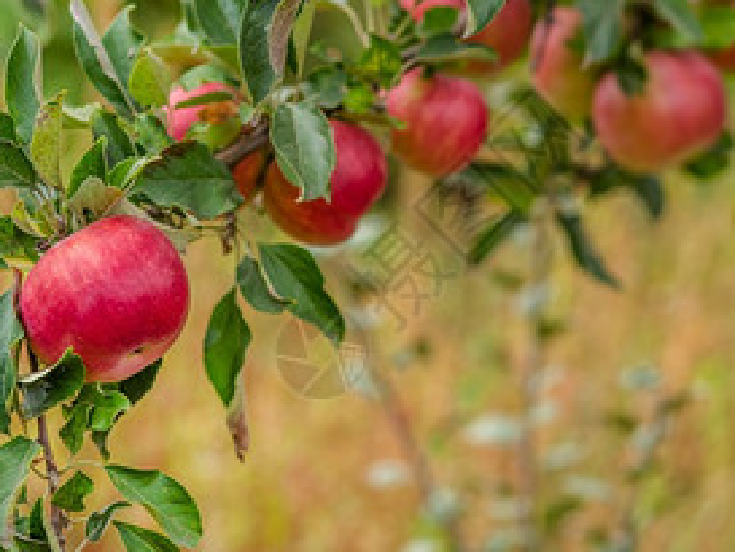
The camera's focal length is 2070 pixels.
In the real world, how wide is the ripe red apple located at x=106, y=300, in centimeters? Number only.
7.4
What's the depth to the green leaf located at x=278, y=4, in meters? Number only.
0.863
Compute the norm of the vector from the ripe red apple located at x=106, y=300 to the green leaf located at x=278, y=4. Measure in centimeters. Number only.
14.5
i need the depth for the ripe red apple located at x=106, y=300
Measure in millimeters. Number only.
877
